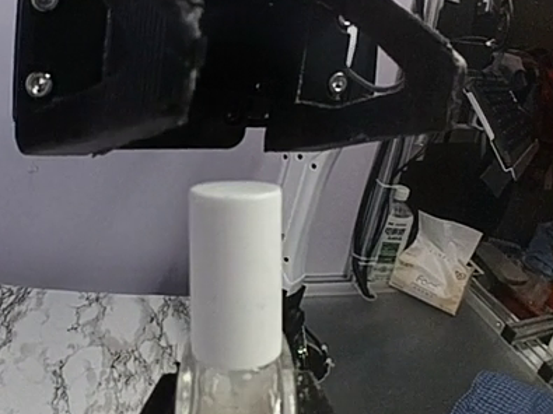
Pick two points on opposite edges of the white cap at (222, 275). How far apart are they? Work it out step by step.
Actual size ≈ 1.5 cm
Endpoints: (191, 276), (280, 275)
Size in the image = √((280 − 191)² + (276 − 275)²) = 89 px
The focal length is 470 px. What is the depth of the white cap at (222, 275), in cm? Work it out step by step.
Depth = focal length × actual size ÷ size in the image = 470 × 1.5 ÷ 89 = 7.9 cm
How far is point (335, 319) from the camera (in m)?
0.716
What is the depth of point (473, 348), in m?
0.659
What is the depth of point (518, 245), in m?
1.443
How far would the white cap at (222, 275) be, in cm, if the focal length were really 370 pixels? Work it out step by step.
Depth = focal length × actual size ÷ size in the image = 370 × 1.5 ÷ 89 = 6.2 cm
